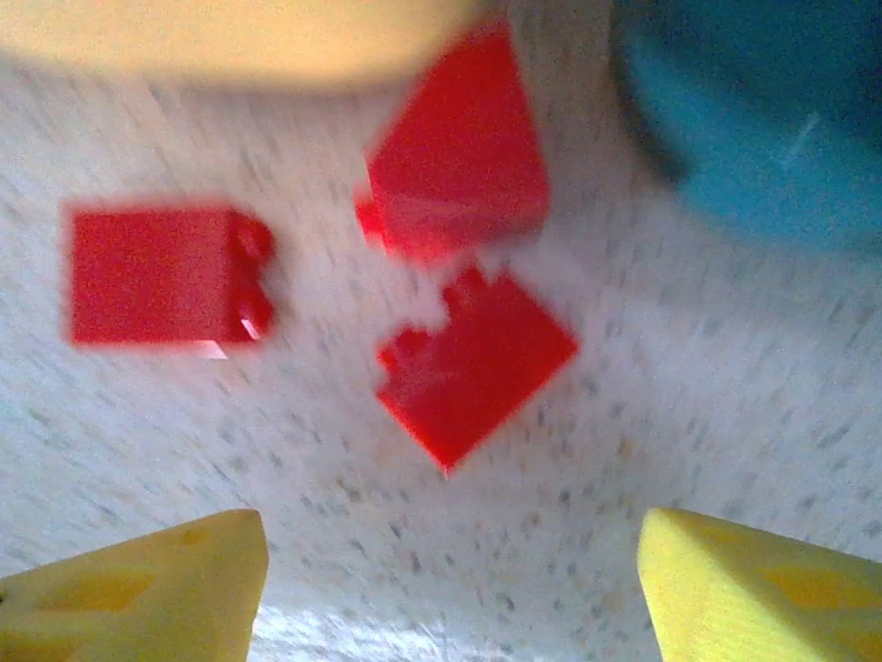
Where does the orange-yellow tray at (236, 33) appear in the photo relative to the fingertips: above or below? above
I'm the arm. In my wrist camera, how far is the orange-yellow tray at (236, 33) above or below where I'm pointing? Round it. up: 0.08 m
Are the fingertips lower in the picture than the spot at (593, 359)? yes
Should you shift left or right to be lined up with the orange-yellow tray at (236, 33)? left
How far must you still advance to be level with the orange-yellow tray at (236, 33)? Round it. about 0.03 m
